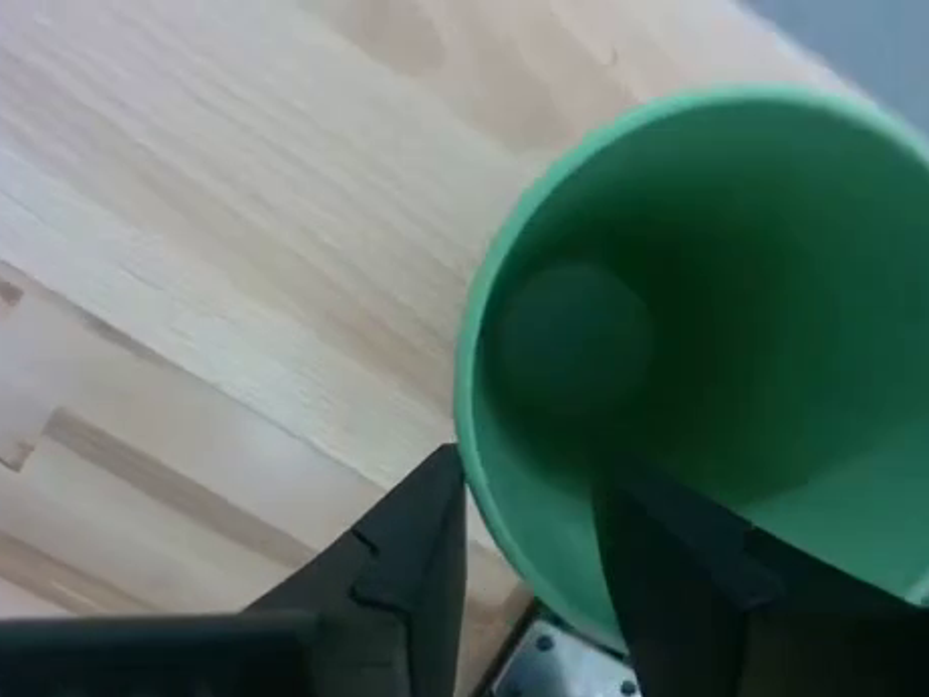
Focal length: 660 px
- The green cup is to the right of the end effector, true?
= Yes
- What's the vertical misalignment between the gripper heading and the green cup, seen in the wrist cam? (Unit: cm) Number only. Use signs: + is down.
= -0.9
- Tool tip moves 9.8 centimeters along its heading. Still short of the green cup afterwards?
= No
